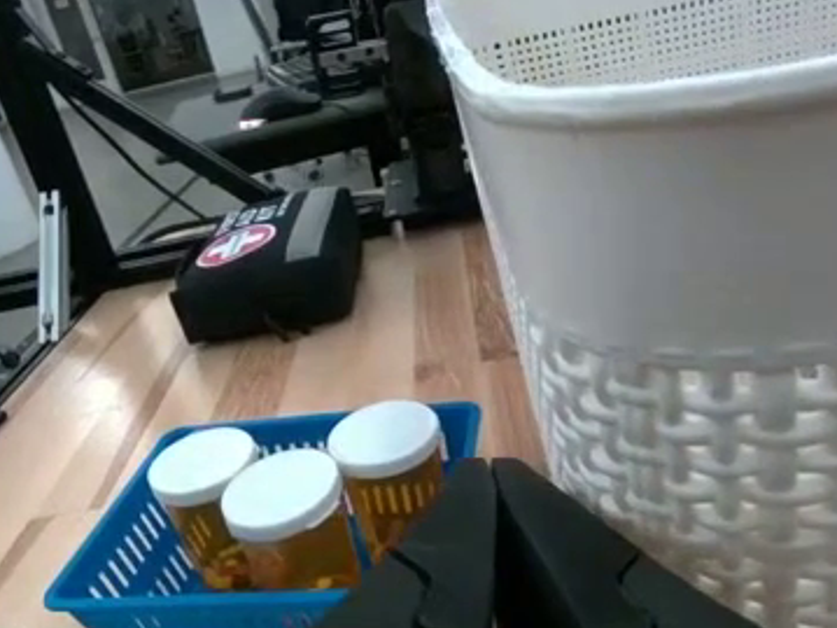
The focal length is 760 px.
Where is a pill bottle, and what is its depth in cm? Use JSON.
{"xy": [285, 496], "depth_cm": 27.9}
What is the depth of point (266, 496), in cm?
28.2
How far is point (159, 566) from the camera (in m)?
0.327
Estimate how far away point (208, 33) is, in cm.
435.9
